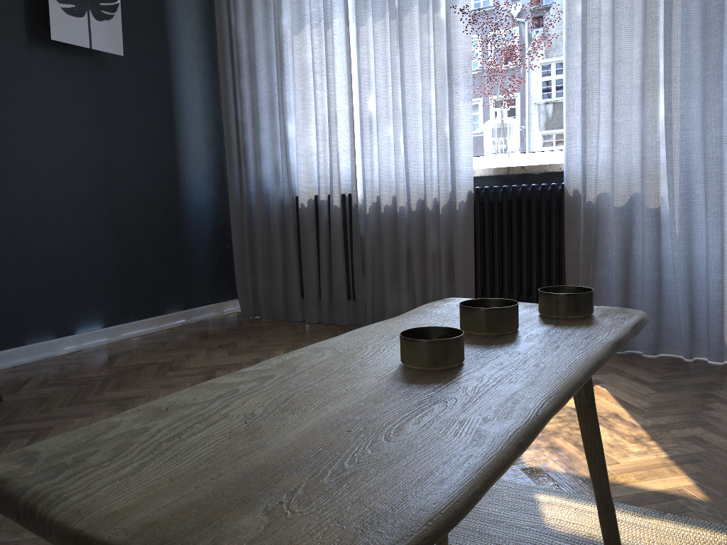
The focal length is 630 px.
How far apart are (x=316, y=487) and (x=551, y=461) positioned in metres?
1.45

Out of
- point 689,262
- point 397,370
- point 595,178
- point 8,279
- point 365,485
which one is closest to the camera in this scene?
point 365,485

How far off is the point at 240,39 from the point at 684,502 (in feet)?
11.0

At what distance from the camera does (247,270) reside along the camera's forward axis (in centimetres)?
389

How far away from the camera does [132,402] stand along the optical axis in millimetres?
2337

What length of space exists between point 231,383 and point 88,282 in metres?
3.04

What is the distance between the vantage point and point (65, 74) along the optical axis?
317 centimetres

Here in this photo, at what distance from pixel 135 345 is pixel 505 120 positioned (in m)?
2.21

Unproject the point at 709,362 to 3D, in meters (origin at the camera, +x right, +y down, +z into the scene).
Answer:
(1.39, 0.32, 2.52)

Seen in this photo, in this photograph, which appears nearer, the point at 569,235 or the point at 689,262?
the point at 689,262

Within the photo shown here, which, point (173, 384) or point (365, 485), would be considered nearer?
point (365, 485)

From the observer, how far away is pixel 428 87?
10.0 feet

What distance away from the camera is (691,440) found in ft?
5.79

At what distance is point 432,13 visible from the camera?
303 cm

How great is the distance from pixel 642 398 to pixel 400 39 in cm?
201

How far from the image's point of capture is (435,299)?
10.5ft

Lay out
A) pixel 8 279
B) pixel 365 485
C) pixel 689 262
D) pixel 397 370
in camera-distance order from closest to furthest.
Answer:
pixel 365 485, pixel 397 370, pixel 689 262, pixel 8 279

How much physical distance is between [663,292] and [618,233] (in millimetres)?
308

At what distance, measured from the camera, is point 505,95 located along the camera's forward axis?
3064 millimetres

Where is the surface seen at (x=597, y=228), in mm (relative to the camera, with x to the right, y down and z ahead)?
(1025, -238, 2757)

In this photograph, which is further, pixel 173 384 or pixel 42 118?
pixel 42 118

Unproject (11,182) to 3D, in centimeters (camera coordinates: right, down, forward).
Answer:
(-166, -47, 297)

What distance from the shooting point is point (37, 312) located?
3.09 meters
